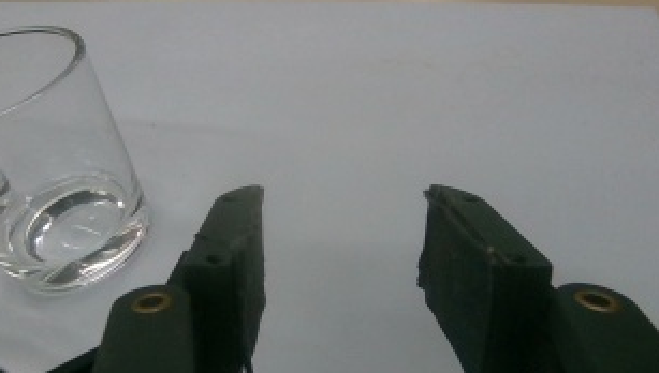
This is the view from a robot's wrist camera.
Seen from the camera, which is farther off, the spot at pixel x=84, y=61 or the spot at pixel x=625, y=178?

the spot at pixel x=625, y=178

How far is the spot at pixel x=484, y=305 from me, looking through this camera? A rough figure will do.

about 7 cm

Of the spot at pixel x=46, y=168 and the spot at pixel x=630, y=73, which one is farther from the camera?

the spot at pixel x=630, y=73

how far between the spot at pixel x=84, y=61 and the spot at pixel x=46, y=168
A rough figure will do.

about 4 cm

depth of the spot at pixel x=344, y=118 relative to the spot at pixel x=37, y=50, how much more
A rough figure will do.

about 8 cm

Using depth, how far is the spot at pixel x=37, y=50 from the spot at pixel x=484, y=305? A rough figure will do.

about 19 cm

